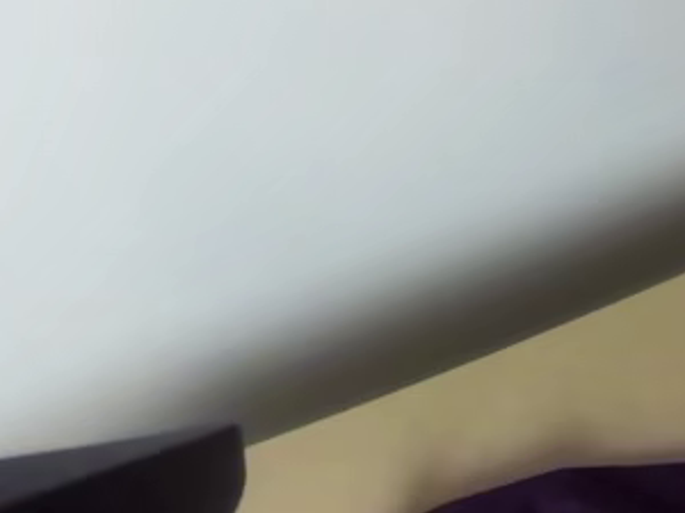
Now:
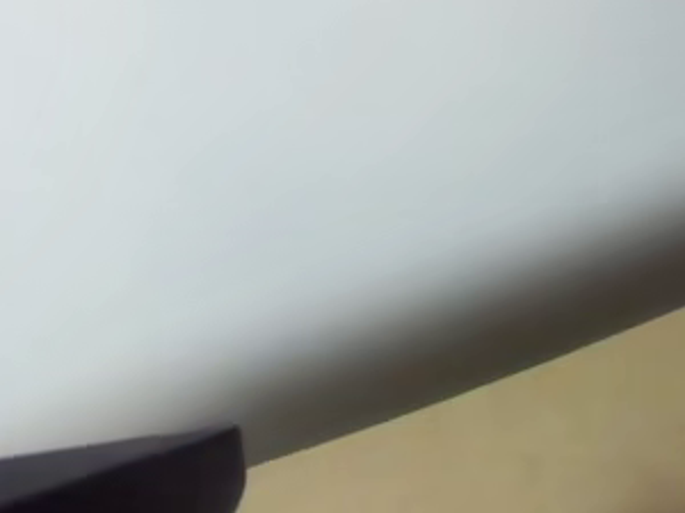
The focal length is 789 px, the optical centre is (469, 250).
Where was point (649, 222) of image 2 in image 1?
[613, 208]
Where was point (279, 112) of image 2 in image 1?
[248, 108]
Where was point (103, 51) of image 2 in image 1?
[77, 51]
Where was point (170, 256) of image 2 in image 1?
[145, 249]
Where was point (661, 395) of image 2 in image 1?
[618, 376]
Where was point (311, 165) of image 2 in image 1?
[280, 158]
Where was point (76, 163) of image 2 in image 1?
[53, 160]
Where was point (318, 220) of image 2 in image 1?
[288, 211]
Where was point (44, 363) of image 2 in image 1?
[25, 357]
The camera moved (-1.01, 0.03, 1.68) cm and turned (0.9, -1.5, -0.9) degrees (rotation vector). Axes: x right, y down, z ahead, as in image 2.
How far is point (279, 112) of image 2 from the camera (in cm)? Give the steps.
Match in image 1: (248, 108)
Lens distortion: too large to triangulate
Depth by eye ≈ 55.9 cm
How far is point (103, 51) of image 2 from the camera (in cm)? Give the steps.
Match in image 1: (77, 51)
Lens distortion: too large to triangulate
Depth by eye ≈ 50.1 cm
